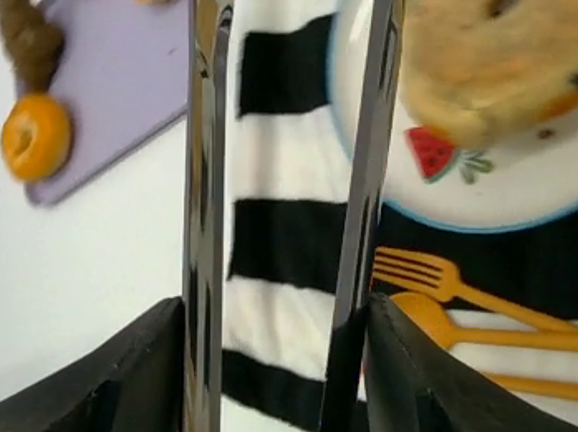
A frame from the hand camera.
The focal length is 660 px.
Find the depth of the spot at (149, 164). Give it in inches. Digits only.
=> 21.8
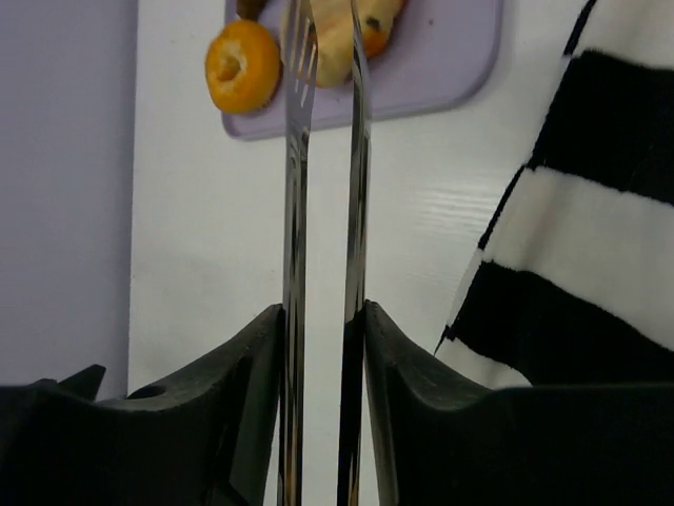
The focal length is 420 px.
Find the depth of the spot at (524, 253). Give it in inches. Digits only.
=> 8.8
